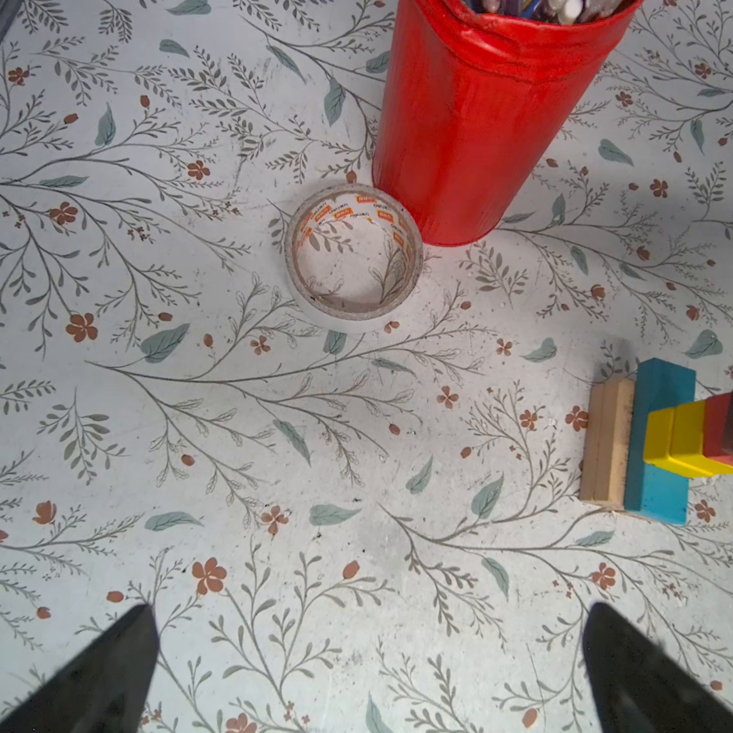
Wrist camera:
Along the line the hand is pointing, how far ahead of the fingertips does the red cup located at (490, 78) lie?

The approach depth from the fingertips to the red cup located at (490, 78) is about 164 mm.

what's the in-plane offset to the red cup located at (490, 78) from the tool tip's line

Depth aside, aligning with the red cup located at (490, 78) needs a move of 56 mm to the right and 115 mm up.

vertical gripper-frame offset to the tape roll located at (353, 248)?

Looking through the wrist camera, the vertical separation between the gripper's forward line and the tape roll located at (353, 248) is 31 mm up.

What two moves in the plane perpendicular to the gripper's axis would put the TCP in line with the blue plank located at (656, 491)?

To line the gripper up with the blue plank located at (656, 491) in its own frame, it should move 169 mm to the right and 76 mm down.

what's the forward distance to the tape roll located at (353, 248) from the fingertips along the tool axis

Measured along the approach axis, the fingertips are short of the tape roll located at (353, 248) by 252 mm.

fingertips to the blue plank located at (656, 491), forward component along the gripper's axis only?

The axial distance from the jaws to the blue plank located at (656, 491) is 133 mm.

